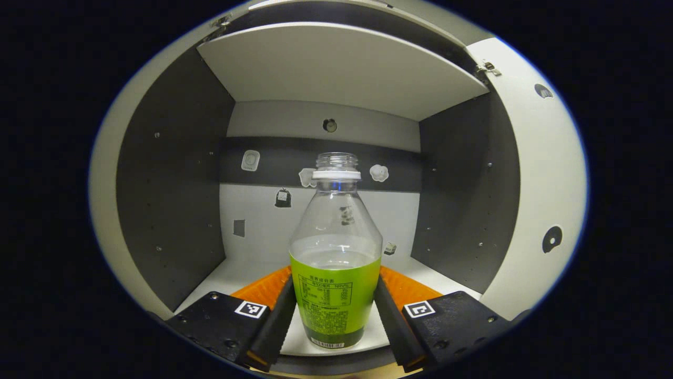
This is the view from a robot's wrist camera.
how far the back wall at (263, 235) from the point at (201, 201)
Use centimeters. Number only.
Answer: 14.8
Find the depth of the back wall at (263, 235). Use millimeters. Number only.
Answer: 314
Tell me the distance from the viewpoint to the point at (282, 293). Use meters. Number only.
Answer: 0.092
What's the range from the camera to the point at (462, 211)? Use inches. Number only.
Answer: 10.1
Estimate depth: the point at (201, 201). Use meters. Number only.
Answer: 0.224
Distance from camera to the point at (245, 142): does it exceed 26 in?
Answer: no
